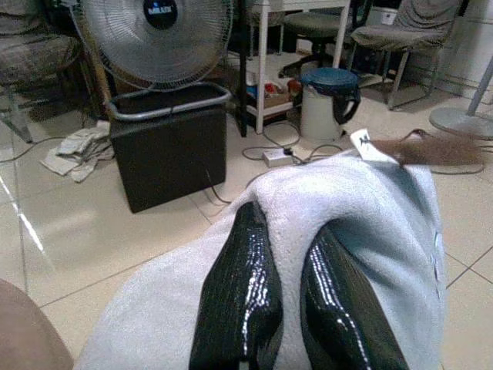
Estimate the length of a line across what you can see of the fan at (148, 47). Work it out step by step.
Real span ≈ 40.8 cm
Endpoints: (86, 47), (226, 47)
Span in pixels = 226 − 86 = 140 px
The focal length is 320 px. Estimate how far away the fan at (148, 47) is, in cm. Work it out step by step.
Distance = focal length × real span / span in pixels = 320 × 40.8 / 140 = 93.3 cm
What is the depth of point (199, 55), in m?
0.985
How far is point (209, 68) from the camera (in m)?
1.028
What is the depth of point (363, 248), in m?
0.092
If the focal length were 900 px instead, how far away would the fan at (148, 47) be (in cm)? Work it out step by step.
Distance = focal length × real span / span in pixels = 900 × 40.8 / 140 = 262.3 cm
